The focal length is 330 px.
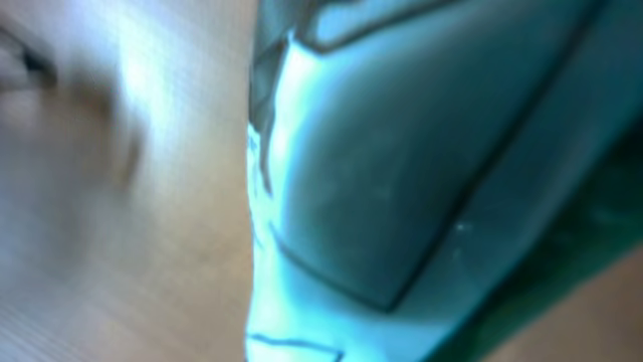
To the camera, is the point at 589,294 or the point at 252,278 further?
the point at 589,294

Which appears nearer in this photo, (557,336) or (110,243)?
(110,243)

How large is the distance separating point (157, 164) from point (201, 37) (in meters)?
0.127

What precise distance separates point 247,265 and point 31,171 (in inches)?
7.75

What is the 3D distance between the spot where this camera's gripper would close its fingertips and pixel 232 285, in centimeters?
20.8

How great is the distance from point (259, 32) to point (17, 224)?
26.6cm

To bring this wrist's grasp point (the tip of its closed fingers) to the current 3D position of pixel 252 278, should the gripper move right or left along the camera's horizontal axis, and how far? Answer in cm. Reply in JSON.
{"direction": "left", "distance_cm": 5.7}

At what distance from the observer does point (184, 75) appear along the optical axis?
0.300 meters

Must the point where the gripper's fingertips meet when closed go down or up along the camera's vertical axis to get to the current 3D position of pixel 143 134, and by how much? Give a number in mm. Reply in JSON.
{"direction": "up", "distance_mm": 76}

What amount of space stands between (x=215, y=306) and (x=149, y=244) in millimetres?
77

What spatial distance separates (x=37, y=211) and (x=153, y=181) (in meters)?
0.093

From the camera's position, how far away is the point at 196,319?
27.3 centimetres

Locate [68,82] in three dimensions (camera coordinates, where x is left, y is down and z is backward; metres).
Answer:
(0.220, -0.086, -0.284)

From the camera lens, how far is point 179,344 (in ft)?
0.882

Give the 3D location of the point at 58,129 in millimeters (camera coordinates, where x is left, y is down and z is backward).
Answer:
(224, -44, -278)

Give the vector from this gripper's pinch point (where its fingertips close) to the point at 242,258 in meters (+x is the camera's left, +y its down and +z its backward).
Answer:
(0.066, 0.034, -0.191)

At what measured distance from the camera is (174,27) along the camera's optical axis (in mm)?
305

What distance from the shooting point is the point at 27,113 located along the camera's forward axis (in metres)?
0.276

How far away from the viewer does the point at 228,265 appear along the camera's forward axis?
283 mm

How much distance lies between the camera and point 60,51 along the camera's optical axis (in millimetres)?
287

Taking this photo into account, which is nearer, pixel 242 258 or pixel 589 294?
pixel 242 258

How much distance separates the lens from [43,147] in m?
0.274

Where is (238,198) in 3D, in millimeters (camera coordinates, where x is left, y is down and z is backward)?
(71, 16, -292)

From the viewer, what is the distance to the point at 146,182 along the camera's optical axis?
28.3 centimetres

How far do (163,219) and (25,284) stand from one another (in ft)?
0.373
